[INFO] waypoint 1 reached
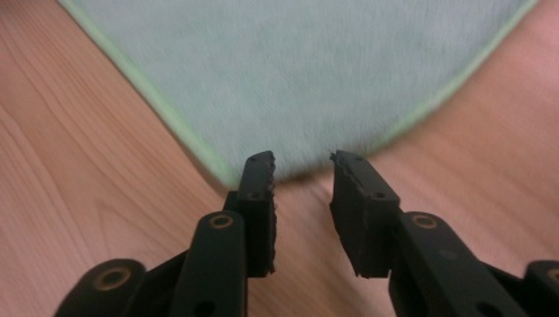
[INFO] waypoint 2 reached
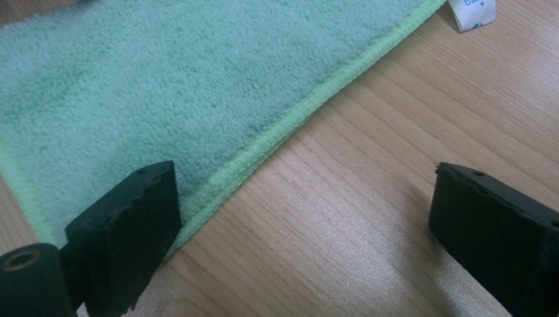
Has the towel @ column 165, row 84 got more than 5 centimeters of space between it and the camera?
Yes.
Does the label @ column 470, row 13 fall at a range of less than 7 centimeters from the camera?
No.
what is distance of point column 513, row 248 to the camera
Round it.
I'd estimate 6 centimeters.
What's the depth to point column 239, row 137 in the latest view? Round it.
10 centimeters from the camera.
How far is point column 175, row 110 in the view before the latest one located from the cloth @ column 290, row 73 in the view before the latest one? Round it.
My estimate is 6 centimeters.
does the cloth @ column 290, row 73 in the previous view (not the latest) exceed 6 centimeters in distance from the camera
Yes.
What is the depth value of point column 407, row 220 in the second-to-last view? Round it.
Around 7 centimeters.
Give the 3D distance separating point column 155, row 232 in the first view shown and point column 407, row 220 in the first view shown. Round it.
~10 centimeters
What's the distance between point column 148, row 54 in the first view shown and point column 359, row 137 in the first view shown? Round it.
Around 13 centimeters, point to point.
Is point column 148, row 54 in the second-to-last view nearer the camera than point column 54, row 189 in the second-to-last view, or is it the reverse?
Pretty sure it's point column 54, row 189 in the second-to-last view.
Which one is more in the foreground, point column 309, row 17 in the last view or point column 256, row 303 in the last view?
Point column 256, row 303 in the last view.
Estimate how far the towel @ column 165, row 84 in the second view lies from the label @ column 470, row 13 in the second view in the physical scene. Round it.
I get 15 centimeters.
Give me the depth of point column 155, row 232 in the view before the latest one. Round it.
13 centimeters.
